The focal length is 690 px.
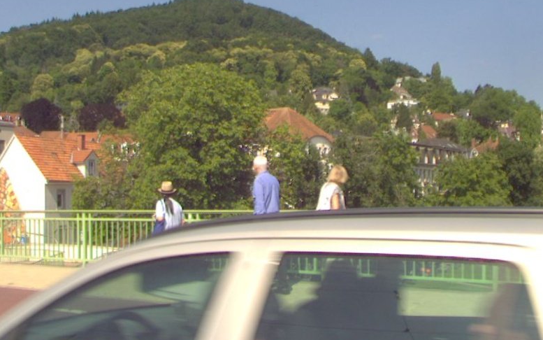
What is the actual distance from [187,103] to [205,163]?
3273mm

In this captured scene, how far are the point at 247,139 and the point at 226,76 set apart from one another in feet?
21.4

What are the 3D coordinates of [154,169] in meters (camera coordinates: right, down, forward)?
(-6.30, -0.02, 36.18)

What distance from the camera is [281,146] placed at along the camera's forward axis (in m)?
43.5

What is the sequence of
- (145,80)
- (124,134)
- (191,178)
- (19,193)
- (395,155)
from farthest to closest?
(395,155) → (19,193) → (145,80) → (124,134) → (191,178)

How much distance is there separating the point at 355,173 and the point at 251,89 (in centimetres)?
1834

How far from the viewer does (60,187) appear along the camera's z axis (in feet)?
191

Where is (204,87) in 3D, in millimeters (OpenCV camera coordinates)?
(-3582, -4178, 36018)

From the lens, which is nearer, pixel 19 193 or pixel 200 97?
pixel 200 97

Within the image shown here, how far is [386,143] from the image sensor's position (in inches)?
2276

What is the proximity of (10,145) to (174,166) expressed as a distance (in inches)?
1187

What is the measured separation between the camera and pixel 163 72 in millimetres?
42609

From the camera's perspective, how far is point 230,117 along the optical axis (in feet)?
135

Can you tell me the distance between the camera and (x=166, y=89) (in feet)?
127

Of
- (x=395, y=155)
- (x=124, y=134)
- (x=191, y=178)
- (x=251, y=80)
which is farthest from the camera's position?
(x=395, y=155)

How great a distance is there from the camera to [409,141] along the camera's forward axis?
66820 mm

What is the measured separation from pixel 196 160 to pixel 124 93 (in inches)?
394

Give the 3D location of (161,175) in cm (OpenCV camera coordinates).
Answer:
(-562, 29, 3472)

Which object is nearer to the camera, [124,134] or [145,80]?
[124,134]

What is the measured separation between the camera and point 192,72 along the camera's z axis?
3929 cm

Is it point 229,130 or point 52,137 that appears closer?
point 229,130

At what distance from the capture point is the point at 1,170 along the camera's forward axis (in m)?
59.0

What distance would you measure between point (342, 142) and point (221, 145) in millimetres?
23654
